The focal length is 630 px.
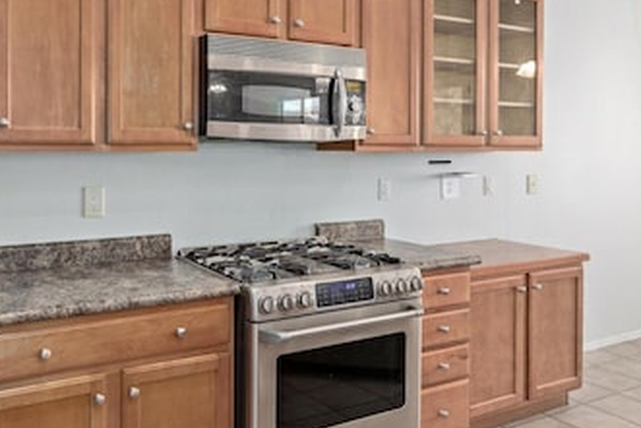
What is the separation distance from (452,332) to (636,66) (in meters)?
2.99

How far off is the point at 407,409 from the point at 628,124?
10.5 feet

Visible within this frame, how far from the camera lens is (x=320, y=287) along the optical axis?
2.41 metres

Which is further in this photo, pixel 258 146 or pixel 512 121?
pixel 512 121

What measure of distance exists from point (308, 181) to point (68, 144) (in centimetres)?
138

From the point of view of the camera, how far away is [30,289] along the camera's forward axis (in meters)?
2.11

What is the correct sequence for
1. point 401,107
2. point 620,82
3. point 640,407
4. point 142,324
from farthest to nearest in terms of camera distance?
point 620,82, point 640,407, point 401,107, point 142,324

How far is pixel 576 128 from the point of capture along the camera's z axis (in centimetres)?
454

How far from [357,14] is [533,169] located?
194 cm

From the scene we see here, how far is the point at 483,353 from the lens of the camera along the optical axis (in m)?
3.31

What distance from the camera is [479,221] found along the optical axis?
4.08 metres

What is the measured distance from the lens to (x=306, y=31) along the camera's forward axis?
2.77 meters

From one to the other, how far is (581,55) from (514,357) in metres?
2.25

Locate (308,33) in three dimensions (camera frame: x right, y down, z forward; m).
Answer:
(-0.06, -0.81, 2.77)

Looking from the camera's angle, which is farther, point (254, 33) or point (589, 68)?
point (589, 68)

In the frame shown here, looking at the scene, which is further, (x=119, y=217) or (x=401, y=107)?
(x=401, y=107)

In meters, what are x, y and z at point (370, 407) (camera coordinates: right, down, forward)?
(0.19, 0.77, 2.66)

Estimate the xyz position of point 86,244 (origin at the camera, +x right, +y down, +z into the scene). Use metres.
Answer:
(-0.99, 0.13, 2.56)

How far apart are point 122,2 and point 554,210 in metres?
3.30

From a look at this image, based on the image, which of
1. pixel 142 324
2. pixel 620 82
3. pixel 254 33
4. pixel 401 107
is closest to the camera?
pixel 142 324

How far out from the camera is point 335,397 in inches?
100

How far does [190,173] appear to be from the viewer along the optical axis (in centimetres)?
285

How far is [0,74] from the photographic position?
202 centimetres
